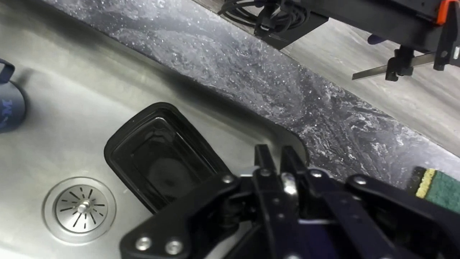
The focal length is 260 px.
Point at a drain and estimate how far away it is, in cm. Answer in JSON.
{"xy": [79, 206], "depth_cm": 46.8}
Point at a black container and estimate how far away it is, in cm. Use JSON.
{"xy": [162, 158], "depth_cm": 44.8}
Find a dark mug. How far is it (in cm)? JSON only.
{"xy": [12, 98], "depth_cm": 39.8}
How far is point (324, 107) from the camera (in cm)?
36.6
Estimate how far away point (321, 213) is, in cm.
10.4
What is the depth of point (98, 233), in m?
0.48
